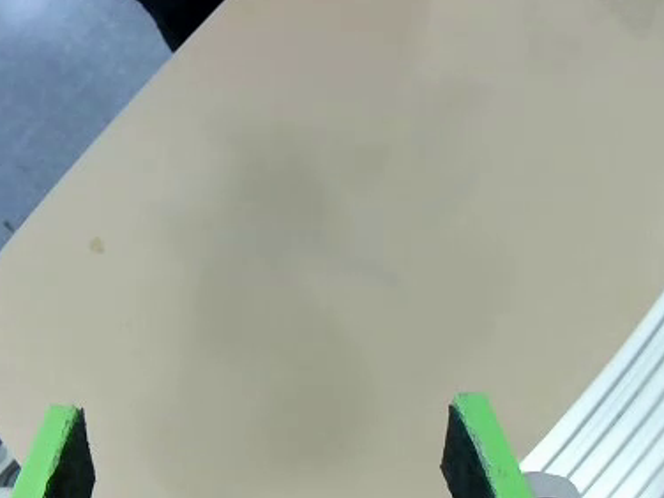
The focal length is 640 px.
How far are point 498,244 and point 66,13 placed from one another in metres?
1.781

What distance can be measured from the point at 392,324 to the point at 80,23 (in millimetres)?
1682

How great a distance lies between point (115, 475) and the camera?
2.143 ft

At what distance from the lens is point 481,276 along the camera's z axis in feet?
2.074

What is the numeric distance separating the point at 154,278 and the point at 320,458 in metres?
0.266

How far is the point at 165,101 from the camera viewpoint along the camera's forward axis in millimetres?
730

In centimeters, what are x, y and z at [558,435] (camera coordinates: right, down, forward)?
(27.5, 22.1, 71.6)

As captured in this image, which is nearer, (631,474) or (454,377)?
(454,377)

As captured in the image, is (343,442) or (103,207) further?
(103,207)

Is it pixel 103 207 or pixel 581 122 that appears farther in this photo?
pixel 103 207

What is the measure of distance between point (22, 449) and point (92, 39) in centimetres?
150.7

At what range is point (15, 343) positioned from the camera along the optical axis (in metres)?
0.703

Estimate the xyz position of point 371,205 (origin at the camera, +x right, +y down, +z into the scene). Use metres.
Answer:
(0.042, -0.045, 0.665)

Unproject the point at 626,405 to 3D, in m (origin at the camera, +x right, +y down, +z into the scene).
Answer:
(0.360, 0.188, 0.709)

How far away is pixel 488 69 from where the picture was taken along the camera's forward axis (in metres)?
0.671

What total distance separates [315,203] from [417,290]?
0.462 ft

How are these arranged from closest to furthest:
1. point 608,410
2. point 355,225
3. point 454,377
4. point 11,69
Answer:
point 454,377 < point 355,225 < point 608,410 < point 11,69

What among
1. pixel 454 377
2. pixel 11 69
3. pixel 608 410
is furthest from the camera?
pixel 11 69

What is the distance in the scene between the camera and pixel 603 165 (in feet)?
2.074

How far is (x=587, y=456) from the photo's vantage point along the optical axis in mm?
705

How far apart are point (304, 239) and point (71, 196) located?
295mm

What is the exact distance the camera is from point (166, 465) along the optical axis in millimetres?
647

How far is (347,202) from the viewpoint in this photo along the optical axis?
2.196 ft
